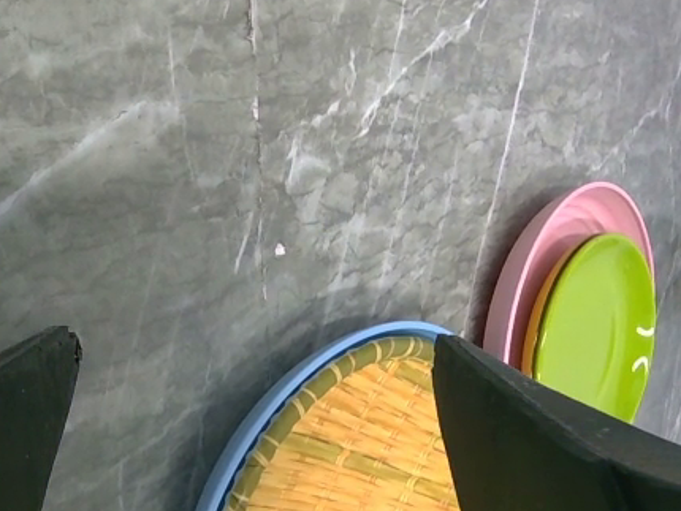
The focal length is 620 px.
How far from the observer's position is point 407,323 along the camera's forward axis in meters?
0.264

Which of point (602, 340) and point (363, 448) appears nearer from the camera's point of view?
point (363, 448)

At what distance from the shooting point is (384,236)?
0.967ft

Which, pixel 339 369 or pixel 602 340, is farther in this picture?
pixel 602 340

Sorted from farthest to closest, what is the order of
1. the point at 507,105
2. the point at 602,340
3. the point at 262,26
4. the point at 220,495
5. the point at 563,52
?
the point at 602,340
the point at 563,52
the point at 507,105
the point at 262,26
the point at 220,495

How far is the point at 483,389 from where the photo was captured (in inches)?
4.51

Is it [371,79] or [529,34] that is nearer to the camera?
[371,79]

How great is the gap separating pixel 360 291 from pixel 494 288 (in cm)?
9.9

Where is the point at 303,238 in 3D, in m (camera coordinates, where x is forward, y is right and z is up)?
(0.259, -0.016, 0.007)

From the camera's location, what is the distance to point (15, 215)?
177mm

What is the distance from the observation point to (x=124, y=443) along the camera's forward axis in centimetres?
20.8

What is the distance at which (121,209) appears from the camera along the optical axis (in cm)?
20.1

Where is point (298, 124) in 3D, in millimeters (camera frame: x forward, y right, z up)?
(253, -17, 53)

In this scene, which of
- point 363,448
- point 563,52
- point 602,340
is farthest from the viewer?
point 602,340

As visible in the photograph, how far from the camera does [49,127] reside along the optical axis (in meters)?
0.182

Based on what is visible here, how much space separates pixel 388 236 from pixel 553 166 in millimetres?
159

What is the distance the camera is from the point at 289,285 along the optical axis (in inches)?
10.04

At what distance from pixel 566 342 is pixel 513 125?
13.8 cm

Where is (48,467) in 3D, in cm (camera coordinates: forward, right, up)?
(12.6, -6.2, -4.6)

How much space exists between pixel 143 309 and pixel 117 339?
1.3 cm

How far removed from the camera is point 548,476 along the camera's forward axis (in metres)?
0.088

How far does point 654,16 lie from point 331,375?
0.418 metres

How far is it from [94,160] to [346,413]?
5.53 inches
